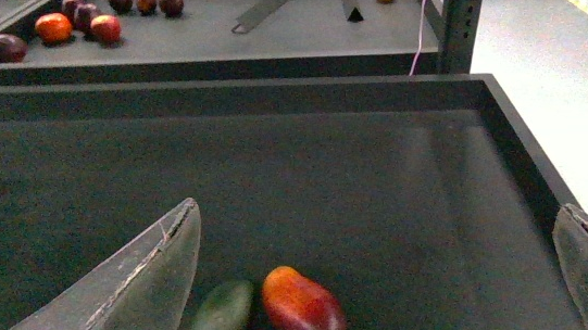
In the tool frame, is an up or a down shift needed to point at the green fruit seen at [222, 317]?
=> down
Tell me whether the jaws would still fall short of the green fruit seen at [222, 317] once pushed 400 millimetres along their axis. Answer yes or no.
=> no
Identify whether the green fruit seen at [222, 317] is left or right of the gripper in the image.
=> left
